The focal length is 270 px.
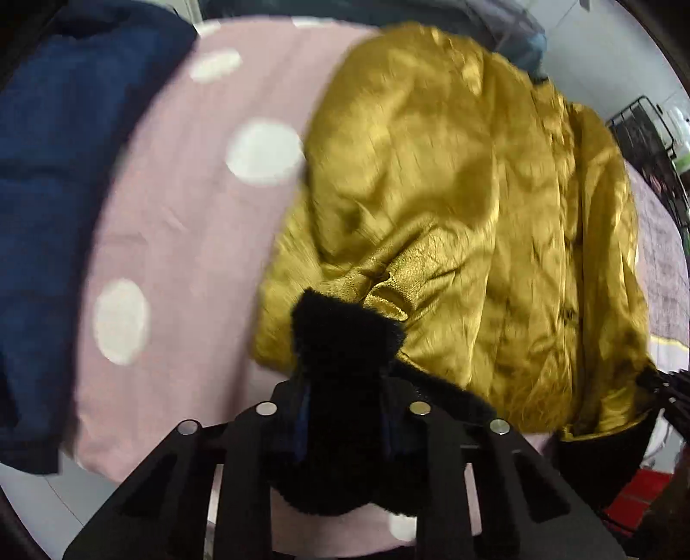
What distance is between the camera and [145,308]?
166 millimetres

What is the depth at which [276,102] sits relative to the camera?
0.751 ft

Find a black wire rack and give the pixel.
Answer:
(646, 129)

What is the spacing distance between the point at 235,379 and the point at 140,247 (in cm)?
13.9

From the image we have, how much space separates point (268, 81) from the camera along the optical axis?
232 mm

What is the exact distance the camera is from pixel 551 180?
0.739 feet

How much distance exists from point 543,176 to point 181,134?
1.308 ft

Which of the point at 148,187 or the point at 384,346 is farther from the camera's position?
the point at 148,187

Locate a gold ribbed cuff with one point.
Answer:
(397,289)

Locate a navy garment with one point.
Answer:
(56, 172)

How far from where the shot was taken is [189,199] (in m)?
0.191

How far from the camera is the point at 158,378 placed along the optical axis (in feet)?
0.516

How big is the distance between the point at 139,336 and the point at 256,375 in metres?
0.105

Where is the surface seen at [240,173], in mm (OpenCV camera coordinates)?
(-93, -102, 207)

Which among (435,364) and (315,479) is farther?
(435,364)

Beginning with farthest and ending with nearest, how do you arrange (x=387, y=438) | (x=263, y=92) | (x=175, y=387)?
(x=263, y=92) > (x=175, y=387) > (x=387, y=438)

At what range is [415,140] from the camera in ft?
0.688

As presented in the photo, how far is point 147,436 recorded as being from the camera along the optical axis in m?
0.146

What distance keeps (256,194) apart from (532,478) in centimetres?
24.4

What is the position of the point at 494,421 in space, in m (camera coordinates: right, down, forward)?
(0.048, 0.043, 0.067)
